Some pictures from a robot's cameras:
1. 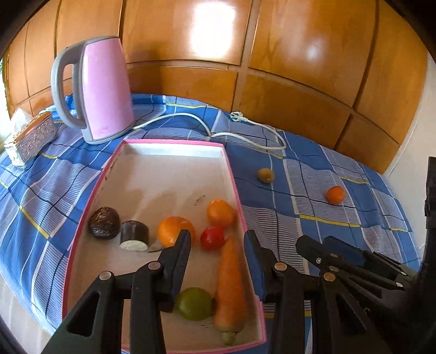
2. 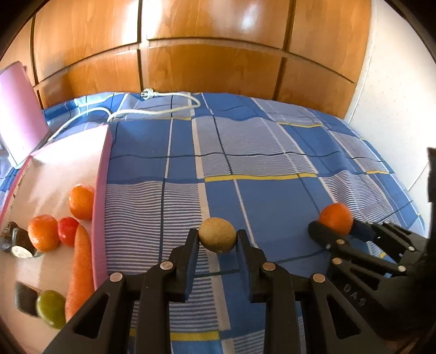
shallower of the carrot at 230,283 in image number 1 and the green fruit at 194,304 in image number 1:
The green fruit.
